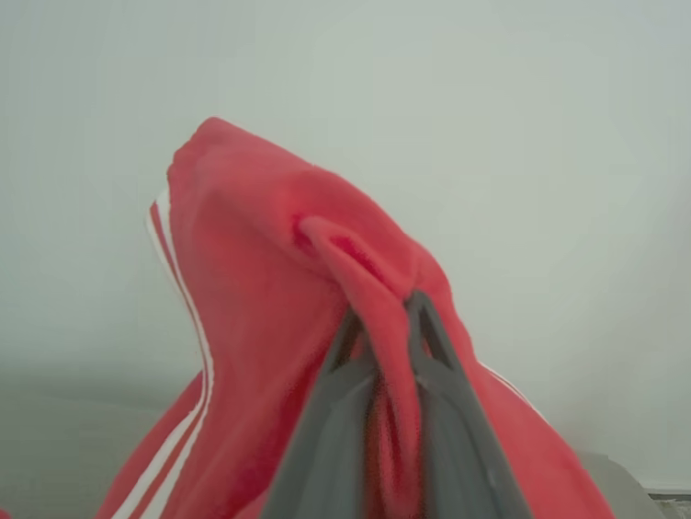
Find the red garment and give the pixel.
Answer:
(244, 262)

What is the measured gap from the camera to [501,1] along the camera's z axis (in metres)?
0.491

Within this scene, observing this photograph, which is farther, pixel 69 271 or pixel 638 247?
pixel 638 247

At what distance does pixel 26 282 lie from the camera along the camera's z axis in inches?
21.61

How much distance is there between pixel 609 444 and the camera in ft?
3.197

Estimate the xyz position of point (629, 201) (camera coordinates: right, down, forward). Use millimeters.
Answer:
(435, -89, 654)

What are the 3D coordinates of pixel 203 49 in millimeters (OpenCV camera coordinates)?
(-143, -213, 473)

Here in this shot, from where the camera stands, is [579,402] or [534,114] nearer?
[534,114]

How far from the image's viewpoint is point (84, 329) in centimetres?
59.3

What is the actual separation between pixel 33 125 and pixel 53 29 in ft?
0.318

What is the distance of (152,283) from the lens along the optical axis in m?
0.580

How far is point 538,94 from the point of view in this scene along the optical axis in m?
0.548

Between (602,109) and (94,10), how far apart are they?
1.934 feet

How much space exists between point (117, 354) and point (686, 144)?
864 millimetres

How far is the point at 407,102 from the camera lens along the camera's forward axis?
52.9cm

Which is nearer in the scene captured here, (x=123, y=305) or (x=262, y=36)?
(x=262, y=36)

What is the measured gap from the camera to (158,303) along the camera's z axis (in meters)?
0.593

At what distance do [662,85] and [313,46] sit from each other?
17.97 inches
